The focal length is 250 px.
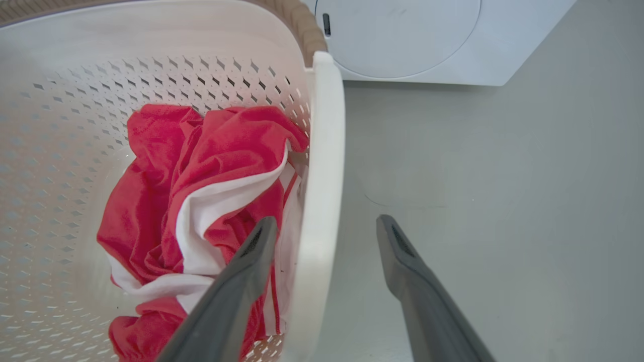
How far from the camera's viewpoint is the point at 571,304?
0.185m

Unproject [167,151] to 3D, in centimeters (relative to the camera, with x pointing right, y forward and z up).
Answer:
(-12.7, 20.1, 4.1)

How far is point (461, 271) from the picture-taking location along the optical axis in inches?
7.80

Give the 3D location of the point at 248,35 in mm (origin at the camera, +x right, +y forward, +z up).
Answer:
(-46, 153, 104)

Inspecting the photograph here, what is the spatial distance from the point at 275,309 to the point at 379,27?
21.9cm

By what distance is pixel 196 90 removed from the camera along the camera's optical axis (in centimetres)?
20.2

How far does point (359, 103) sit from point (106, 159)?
26.8 cm

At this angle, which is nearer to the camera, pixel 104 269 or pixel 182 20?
pixel 182 20

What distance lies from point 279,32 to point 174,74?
4.23 inches

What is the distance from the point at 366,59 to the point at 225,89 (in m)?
0.125

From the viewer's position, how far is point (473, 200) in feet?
0.682

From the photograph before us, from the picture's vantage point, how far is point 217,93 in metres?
0.202

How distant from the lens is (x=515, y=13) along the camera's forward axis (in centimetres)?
16.9

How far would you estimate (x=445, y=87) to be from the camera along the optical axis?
0.782ft

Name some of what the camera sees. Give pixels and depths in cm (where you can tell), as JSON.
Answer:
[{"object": "garment", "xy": [211, 151]}, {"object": "white washer", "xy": [403, 35], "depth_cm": 19.6}]

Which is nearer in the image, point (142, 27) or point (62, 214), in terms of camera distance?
point (142, 27)

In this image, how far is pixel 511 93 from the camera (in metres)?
0.225
